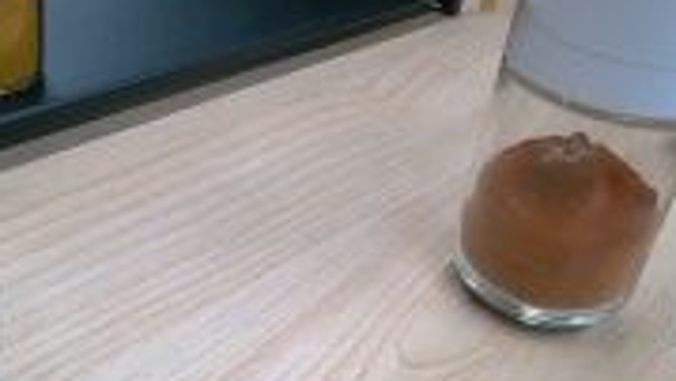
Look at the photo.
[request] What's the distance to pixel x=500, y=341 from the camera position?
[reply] 10.9 inches
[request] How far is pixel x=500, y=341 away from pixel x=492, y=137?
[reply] 2.6 inches
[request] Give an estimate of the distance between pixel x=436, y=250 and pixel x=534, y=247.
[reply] 2.2 inches
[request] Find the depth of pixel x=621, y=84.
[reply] 9.1 inches
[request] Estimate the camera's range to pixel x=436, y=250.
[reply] 12.4 inches
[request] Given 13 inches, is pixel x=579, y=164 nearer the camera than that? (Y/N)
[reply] Y
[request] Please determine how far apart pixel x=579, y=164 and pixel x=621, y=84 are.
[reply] 1.1 inches
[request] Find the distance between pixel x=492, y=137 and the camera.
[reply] 10.5 inches
